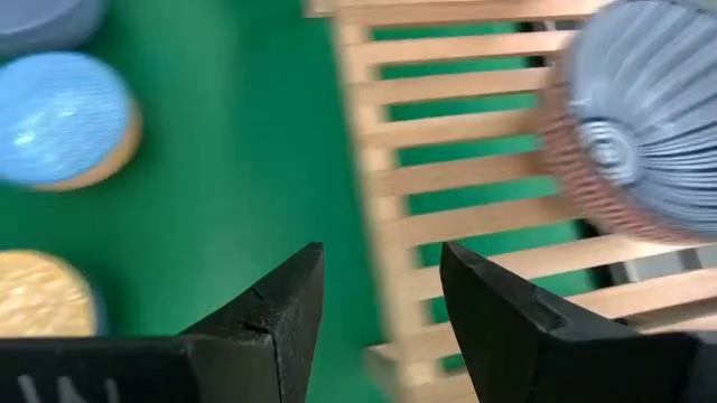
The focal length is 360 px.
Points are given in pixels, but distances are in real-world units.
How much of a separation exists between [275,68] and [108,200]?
21.0 centimetres

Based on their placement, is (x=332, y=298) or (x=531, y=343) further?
(x=332, y=298)

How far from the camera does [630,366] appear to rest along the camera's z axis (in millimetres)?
45

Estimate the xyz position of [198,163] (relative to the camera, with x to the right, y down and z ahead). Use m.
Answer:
(-0.153, -0.037, 0.355)

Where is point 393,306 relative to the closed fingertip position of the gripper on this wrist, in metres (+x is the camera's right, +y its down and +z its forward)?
(0.008, 0.033, 0.071)

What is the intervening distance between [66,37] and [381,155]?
317mm

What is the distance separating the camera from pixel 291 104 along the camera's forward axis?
1.269 feet

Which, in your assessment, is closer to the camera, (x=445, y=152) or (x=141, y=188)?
(x=141, y=188)

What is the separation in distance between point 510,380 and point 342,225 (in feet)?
0.948

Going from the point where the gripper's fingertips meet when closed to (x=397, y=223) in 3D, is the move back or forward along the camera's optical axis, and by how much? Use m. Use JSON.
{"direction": "forward", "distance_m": 0.080}

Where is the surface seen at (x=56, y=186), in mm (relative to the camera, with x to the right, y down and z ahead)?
(-235, -12, 285)

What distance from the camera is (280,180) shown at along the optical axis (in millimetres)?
362

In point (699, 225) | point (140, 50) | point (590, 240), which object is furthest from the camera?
point (140, 50)

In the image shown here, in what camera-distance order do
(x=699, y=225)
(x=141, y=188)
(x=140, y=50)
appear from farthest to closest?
(x=140, y=50) > (x=141, y=188) > (x=699, y=225)

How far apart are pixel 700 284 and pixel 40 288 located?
1.384 feet

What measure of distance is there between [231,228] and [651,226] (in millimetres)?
307

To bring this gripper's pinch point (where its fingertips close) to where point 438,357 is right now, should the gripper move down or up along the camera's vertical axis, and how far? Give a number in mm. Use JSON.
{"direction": "down", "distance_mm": 55}

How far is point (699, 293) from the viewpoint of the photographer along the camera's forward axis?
20.0cm

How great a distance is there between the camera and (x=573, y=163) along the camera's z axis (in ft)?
0.502

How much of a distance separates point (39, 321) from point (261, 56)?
1.004ft

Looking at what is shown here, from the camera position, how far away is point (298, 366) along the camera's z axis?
0.247ft

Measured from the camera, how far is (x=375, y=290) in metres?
0.344

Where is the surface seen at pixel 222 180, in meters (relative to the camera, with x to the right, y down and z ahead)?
(-0.129, -0.020, 0.354)

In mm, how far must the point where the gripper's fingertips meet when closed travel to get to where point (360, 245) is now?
246

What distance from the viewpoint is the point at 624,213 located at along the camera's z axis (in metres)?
0.148

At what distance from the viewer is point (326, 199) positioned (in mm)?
362

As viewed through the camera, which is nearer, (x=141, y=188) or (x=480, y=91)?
(x=480, y=91)
